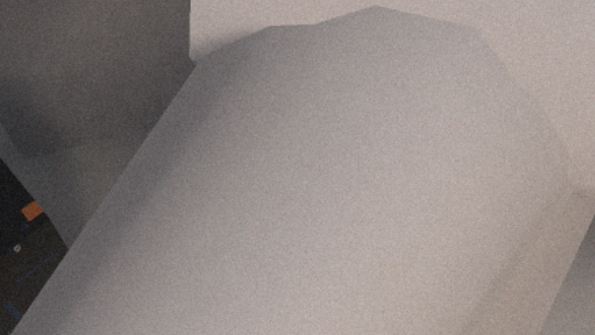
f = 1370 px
Input: What's nearer the camera in this picture, the spot at 0,27 or the spot at 263,247?
Output: spot at 263,247
Input: Could you estimate how far the spot at 377,140 is from the camera? Use cm. Number only.
Output: 26.3
Input: Work out whether the spot at 384,48 or the spot at 177,74 is the more distant one.
Output: spot at 177,74
